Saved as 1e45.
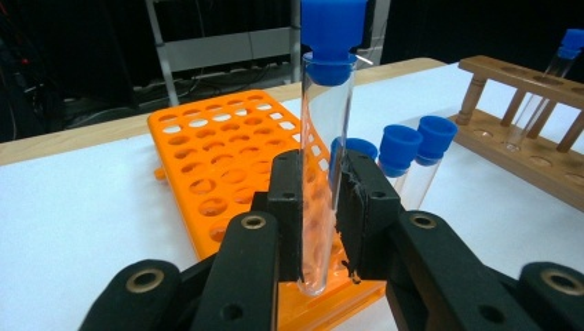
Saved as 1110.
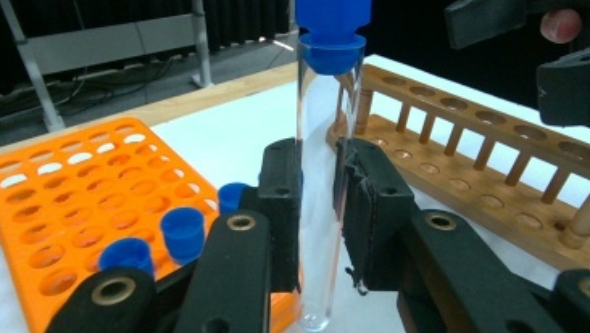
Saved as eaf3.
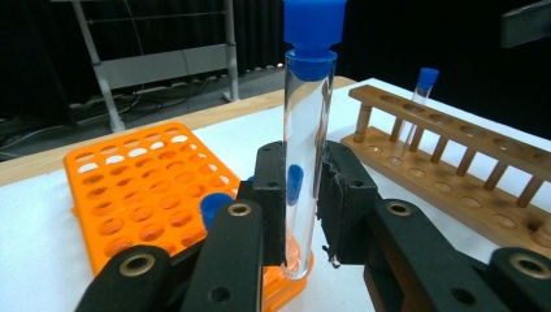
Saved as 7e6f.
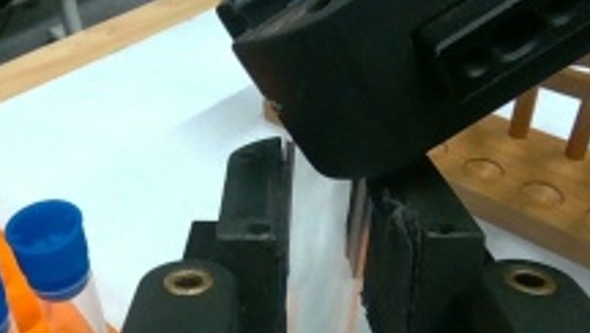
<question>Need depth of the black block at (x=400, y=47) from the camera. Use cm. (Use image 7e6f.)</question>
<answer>6.2 cm</answer>
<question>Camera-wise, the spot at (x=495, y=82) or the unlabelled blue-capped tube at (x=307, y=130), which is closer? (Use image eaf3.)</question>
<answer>the unlabelled blue-capped tube at (x=307, y=130)</answer>
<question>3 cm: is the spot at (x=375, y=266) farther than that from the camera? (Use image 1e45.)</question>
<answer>yes</answer>
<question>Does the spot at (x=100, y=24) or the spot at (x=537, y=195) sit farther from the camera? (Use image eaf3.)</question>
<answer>the spot at (x=100, y=24)</answer>
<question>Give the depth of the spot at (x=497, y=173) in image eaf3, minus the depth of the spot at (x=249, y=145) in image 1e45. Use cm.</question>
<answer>4.4 cm</answer>
